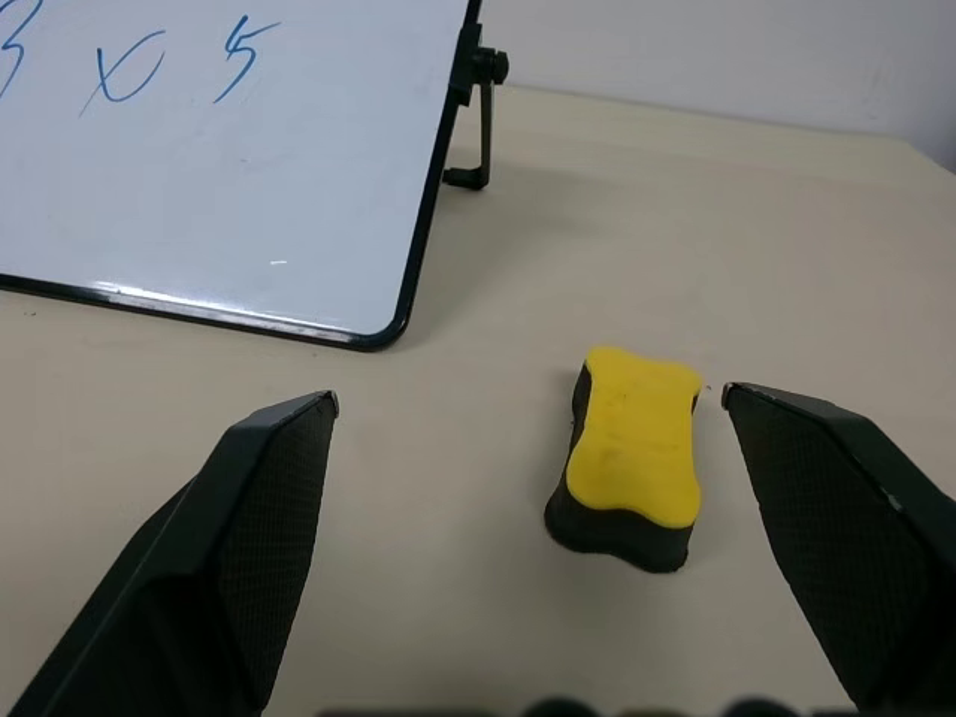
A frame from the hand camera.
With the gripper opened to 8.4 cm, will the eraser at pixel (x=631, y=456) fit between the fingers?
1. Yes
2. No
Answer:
1.
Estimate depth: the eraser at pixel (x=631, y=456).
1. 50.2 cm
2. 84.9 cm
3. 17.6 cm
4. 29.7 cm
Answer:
3.
